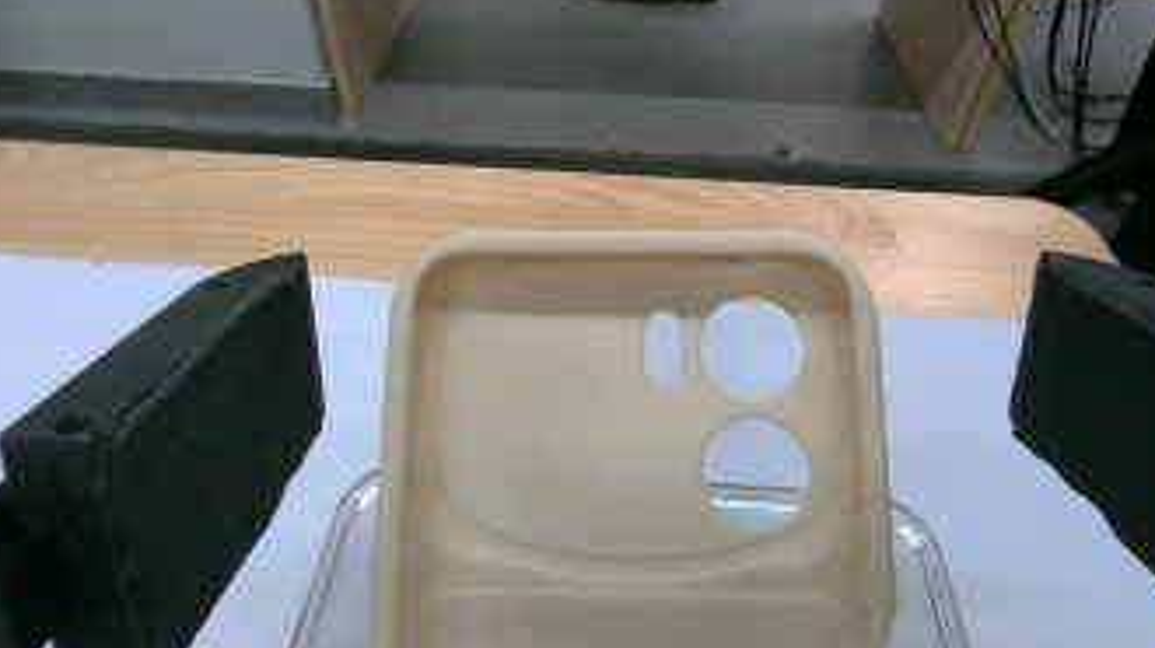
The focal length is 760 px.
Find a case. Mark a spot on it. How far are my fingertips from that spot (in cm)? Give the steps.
Where the fingertips would meet: at (660, 292), depth ≈ 11.2 cm
Case: at (638, 460), depth ≈ 13.0 cm
Forward = object depth - fingertip depth = 13.0 - 11.2 = 1.8 cm
Right of the fingertips ≈ -0.2 cm
Down from the fingertips ≈ 3.0 cm
Straight-line distance = √(forward² + right² + down²) = √(1.8² + (-0.2)² + 3.0²) = 3.5 cm
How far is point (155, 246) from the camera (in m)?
0.30
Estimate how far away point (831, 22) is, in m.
1.84
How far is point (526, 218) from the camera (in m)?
0.31
